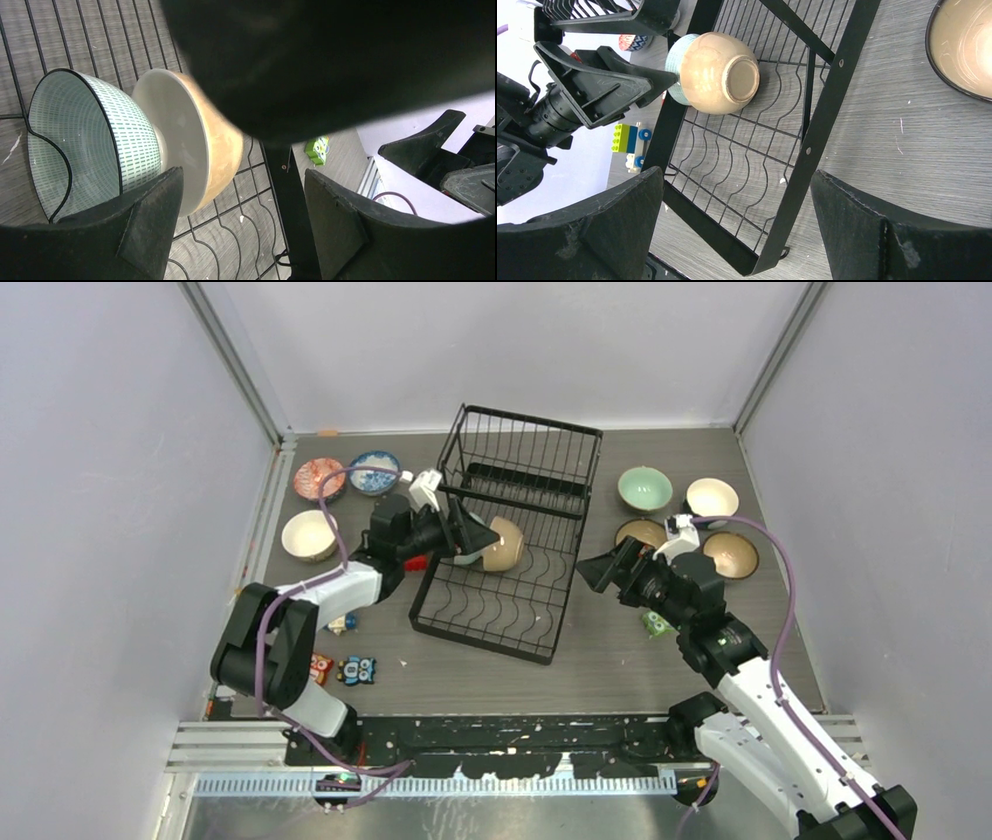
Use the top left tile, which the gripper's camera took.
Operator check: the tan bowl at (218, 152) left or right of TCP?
Left
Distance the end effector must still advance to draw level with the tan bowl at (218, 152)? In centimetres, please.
2.1 cm
